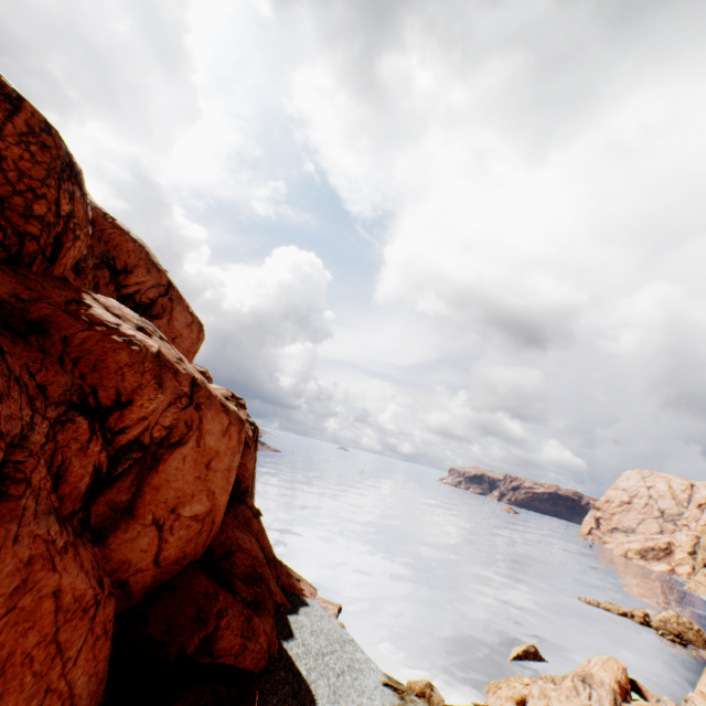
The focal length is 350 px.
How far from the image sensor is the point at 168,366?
1678 cm

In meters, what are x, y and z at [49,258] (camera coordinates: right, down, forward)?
(-12.30, -3.82, 14.28)

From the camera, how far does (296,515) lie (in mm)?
57281

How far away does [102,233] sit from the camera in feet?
80.0

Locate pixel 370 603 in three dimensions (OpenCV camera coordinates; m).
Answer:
(1.57, 22.97, 32.31)

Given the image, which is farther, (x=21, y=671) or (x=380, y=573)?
(x=380, y=573)

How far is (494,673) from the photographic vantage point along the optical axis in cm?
2602

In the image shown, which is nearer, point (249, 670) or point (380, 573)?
point (249, 670)

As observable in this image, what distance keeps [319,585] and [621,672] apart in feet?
77.6

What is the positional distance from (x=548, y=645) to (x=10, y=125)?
5038 cm

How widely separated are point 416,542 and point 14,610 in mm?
60330

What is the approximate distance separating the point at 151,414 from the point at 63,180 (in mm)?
10080

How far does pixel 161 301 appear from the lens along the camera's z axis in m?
30.5

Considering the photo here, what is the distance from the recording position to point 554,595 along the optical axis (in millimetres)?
48438

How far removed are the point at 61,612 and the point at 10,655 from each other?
4.72 ft

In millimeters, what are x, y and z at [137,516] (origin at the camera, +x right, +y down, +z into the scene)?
(-9928, 7541, 16250)

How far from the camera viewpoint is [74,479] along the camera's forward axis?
37.7 ft

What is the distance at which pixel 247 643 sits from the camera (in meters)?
17.2

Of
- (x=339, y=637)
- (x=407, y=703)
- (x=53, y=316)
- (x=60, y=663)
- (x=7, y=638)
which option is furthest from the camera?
(x=339, y=637)

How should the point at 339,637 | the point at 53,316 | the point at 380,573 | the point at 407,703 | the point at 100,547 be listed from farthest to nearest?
the point at 380,573 > the point at 339,637 > the point at 407,703 > the point at 100,547 > the point at 53,316

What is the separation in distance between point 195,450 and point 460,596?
119 feet

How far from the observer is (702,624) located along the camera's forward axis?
51344mm

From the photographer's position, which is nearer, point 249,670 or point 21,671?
point 21,671
